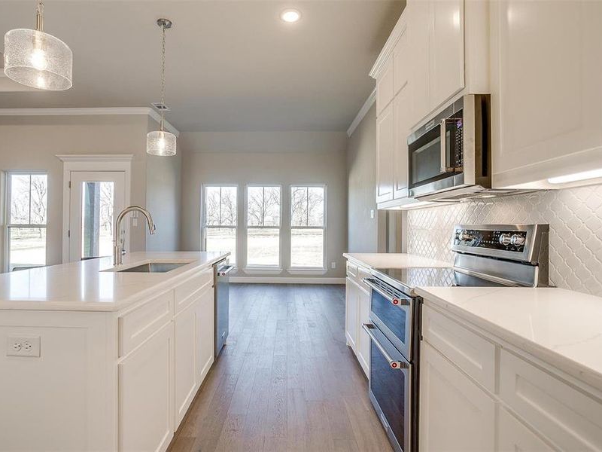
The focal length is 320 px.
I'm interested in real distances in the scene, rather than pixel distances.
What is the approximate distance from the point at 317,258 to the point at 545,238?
5131mm

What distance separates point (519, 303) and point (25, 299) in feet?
5.63

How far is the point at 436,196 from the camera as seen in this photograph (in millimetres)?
1792

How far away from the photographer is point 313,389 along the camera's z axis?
2.28 m

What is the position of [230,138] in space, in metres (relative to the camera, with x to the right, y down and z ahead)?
(-1.36, -1.66, 6.01)

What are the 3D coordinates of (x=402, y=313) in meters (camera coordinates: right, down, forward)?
(0.47, 0.41, 1.51)

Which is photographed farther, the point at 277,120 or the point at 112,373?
the point at 277,120

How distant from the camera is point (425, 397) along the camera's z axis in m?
1.36

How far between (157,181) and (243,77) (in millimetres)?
2448

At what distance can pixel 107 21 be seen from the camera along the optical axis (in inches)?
105

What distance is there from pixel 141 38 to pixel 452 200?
303 cm

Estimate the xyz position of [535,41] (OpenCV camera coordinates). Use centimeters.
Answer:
(79, -62, 111)

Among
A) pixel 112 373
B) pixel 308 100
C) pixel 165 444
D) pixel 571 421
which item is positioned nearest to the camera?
pixel 571 421

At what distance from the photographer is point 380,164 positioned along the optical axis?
274 centimetres

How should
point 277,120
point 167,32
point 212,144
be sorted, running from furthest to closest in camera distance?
point 212,144
point 277,120
point 167,32

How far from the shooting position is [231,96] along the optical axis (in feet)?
13.9

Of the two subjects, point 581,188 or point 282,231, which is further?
point 282,231

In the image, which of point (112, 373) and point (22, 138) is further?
point (22, 138)

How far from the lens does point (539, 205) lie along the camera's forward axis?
1.48 metres

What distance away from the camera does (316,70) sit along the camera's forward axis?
3512 millimetres

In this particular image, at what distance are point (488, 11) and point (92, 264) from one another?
101 inches

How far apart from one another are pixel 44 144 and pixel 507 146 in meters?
6.11

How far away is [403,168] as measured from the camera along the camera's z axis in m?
2.22
